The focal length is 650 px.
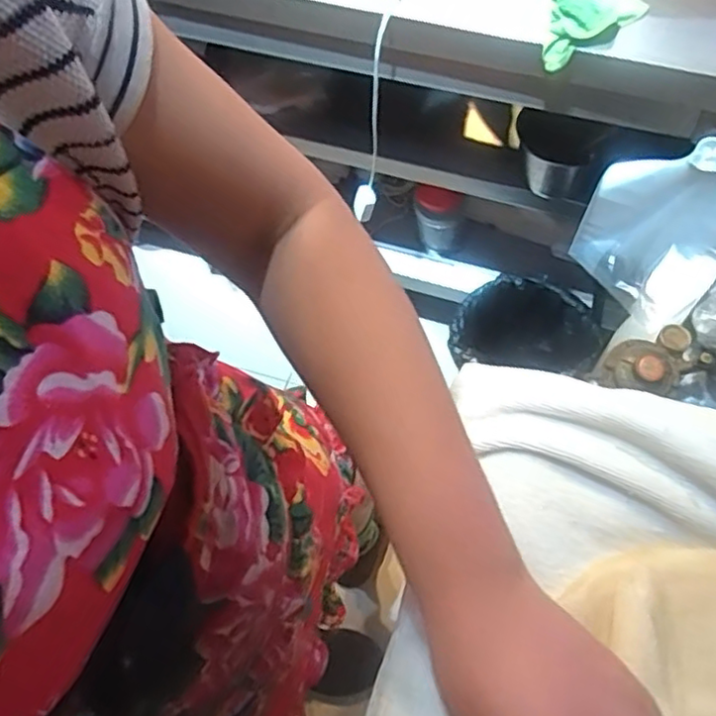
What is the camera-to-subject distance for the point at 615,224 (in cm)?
89.0

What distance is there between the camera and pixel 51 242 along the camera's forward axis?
227mm

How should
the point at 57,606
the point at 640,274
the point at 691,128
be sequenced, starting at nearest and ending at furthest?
the point at 57,606 → the point at 691,128 → the point at 640,274

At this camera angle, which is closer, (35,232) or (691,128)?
(35,232)

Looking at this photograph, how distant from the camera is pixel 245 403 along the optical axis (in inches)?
18.35

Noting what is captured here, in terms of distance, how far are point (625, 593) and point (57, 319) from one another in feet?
1.001

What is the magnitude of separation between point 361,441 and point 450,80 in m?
0.632

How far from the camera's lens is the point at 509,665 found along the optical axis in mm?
279

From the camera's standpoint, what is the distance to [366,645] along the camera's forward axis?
3.871ft

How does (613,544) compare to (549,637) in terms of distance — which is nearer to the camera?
(549,637)

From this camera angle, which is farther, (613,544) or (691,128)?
(691,128)

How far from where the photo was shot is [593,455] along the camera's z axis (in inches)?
14.77

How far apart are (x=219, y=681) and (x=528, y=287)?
89.0 centimetres

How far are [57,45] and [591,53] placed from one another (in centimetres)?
64.4

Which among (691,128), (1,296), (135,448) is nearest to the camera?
(1,296)

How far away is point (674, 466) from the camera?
14.38 inches

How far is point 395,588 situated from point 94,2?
114.2 cm

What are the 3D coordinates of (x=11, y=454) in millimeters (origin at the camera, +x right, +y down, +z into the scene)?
(-106, 28, 215)

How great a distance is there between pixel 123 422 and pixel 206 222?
0.128 metres

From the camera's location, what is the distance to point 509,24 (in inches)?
35.07

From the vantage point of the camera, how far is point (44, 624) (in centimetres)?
22.9

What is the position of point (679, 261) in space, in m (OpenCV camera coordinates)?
(0.435, -0.131, 0.831)

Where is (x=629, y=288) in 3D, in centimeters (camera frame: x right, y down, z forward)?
(39.1, -10.1, 89.4)
